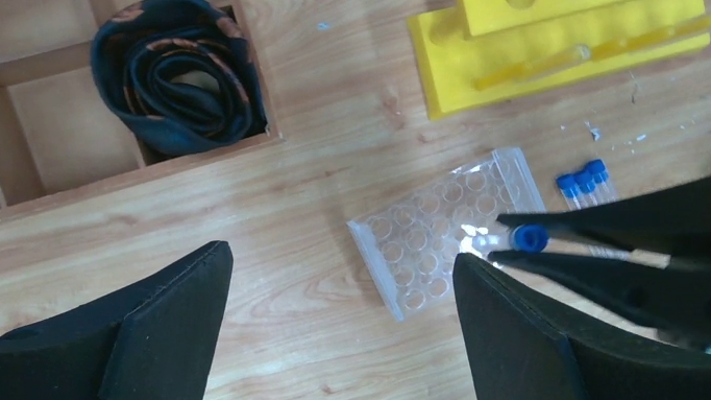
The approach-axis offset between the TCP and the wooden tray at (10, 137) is 0.132 m.
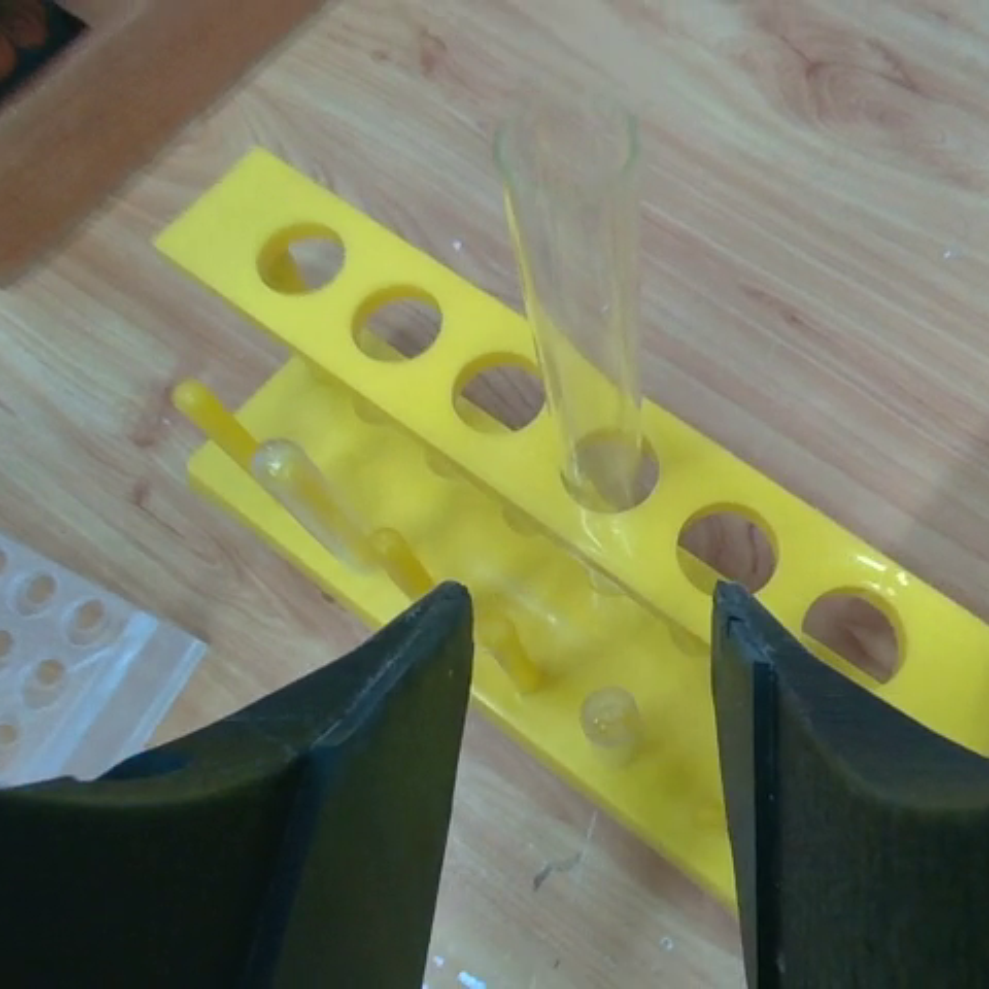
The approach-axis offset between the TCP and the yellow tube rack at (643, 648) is 0.051 m.
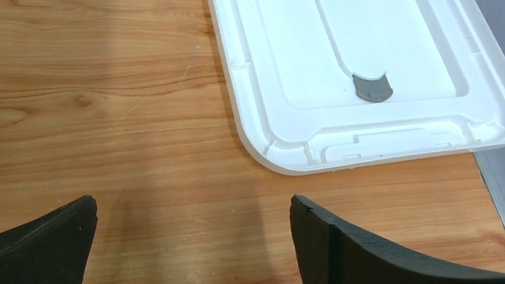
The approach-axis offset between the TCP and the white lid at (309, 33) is 0.144 m.
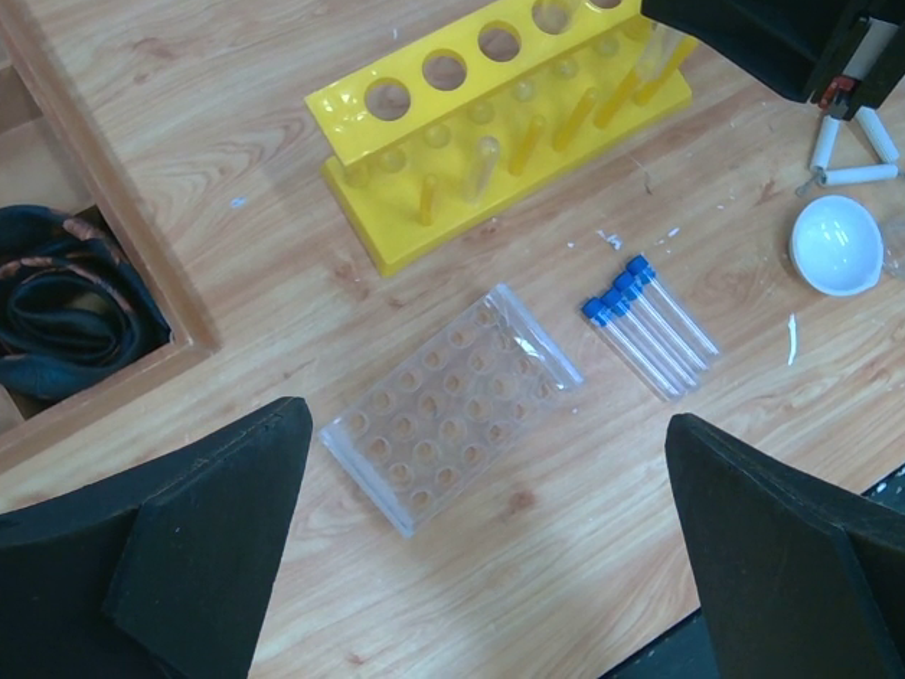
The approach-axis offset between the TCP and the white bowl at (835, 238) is 0.233 m.
